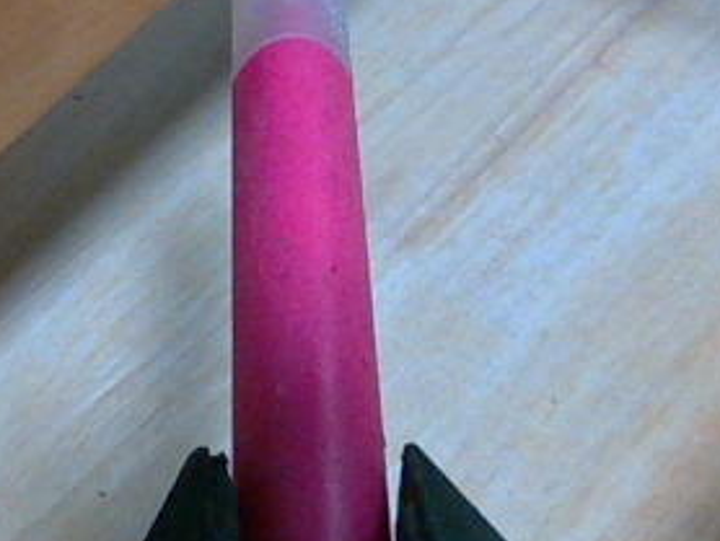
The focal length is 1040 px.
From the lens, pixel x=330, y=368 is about 10 cm away.
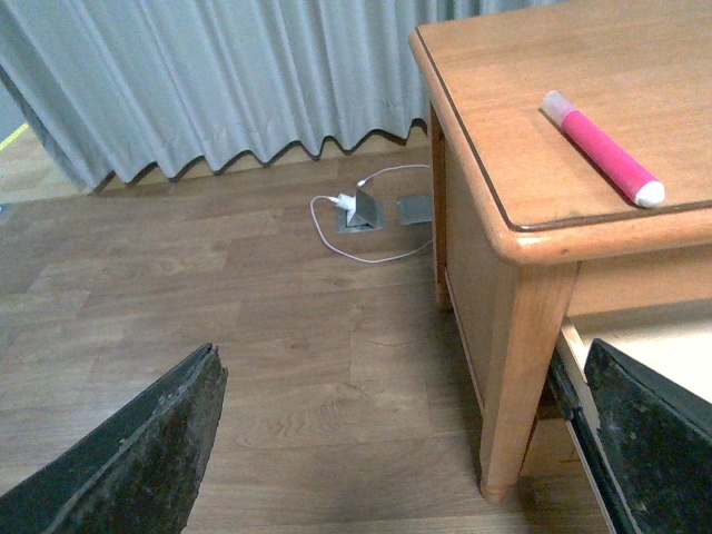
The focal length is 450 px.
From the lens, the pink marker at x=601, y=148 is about 27 cm away.
